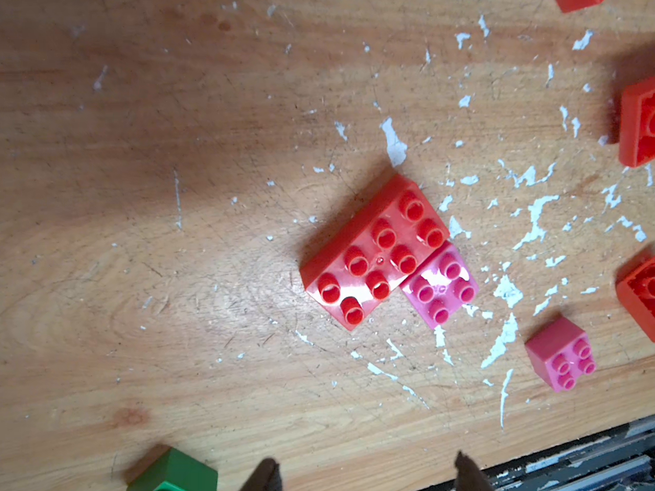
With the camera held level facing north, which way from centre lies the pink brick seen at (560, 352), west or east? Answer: east
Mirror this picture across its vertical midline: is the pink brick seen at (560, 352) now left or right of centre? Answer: left
